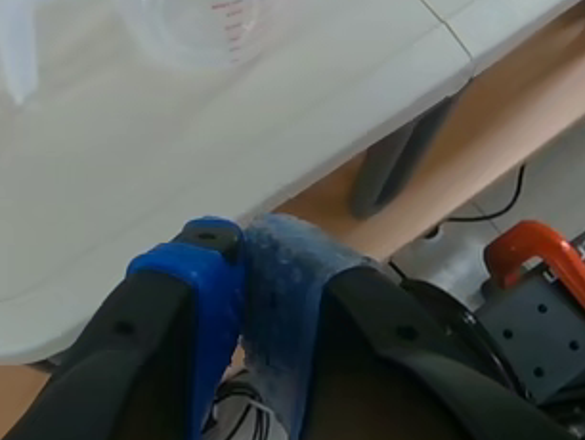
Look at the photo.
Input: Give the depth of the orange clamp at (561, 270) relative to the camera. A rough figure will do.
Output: About 523 millimetres.
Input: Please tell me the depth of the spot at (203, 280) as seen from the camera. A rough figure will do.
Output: About 110 millimetres.
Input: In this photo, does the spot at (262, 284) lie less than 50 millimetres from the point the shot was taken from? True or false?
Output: False.
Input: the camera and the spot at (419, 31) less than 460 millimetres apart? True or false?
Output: True.
